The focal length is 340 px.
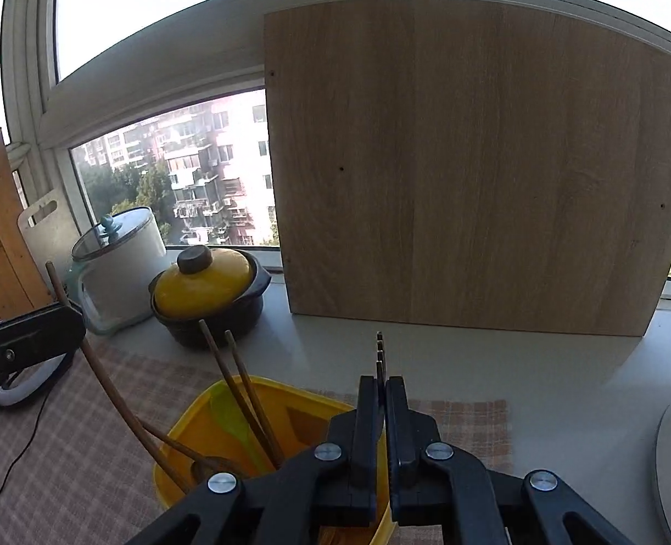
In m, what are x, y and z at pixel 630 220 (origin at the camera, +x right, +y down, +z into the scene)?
(0.358, -0.073, 0.295)

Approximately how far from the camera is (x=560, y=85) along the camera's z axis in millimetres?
262

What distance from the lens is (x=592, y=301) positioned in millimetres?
356

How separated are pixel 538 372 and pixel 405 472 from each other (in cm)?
36.7

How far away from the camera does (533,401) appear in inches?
12.35

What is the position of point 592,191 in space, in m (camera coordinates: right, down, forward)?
(0.292, -0.102, 0.300)

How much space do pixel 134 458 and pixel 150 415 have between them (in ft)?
0.211

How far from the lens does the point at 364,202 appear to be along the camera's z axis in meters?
0.388

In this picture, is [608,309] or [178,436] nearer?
[178,436]

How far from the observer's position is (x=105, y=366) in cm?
42.7

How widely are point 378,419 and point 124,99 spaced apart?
0.606m

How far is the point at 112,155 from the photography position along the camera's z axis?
1.915 ft

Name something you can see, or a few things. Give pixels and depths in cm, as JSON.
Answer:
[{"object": "wooden board", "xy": [475, 172], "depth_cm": 33.6}, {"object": "yellow bin", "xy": [306, 399], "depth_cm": 20.6}]

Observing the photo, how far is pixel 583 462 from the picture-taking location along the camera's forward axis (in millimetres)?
234

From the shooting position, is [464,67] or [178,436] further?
[464,67]

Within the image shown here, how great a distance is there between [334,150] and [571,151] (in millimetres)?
271

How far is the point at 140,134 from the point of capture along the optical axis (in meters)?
0.544

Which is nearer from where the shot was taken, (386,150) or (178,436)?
(178,436)
